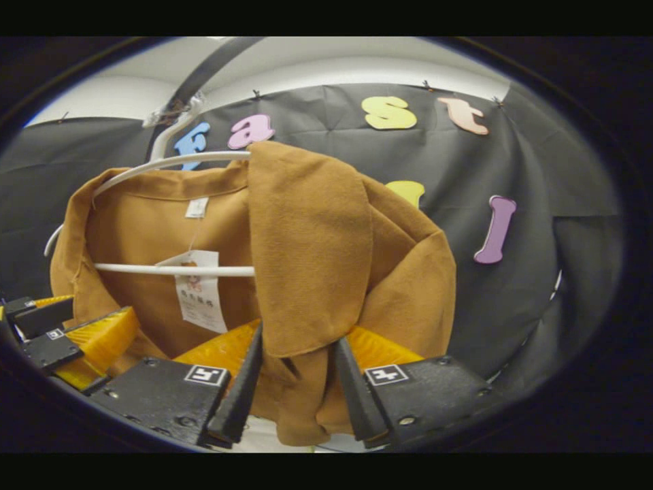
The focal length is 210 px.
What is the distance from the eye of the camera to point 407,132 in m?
0.577

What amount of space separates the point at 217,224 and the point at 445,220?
69.1cm

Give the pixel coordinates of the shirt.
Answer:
(309, 238)

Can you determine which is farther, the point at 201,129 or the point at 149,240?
the point at 201,129

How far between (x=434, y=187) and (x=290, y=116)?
61.2 centimetres

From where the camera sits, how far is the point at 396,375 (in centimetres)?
6.5

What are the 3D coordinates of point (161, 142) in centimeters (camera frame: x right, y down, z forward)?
(-10.6, -8.5, 8.4)

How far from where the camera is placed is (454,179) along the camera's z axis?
572 millimetres

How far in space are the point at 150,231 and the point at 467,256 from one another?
805mm

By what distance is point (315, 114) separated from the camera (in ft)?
2.065

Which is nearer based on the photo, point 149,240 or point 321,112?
point 149,240

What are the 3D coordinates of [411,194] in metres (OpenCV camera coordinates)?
(0.290, -0.195, 0.622)

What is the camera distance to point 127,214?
10.9 cm

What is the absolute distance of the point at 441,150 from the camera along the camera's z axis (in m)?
0.558

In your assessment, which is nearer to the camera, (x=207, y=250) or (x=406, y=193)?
(x=207, y=250)

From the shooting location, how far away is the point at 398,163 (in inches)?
24.12

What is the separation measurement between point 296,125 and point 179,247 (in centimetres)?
74.2

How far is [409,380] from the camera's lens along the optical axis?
0.059m
